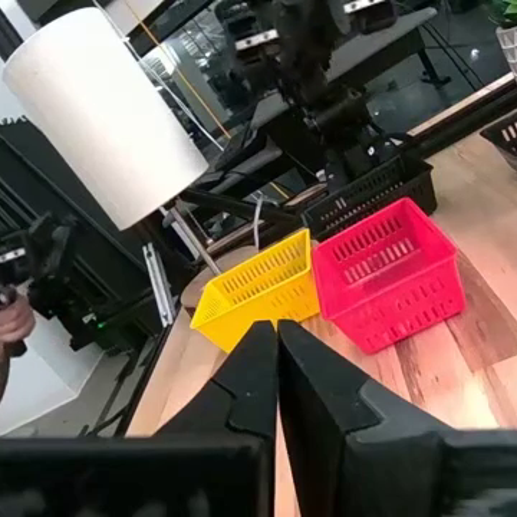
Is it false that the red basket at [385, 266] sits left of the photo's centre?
yes
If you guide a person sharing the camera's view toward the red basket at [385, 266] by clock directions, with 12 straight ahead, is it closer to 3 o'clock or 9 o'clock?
3 o'clock
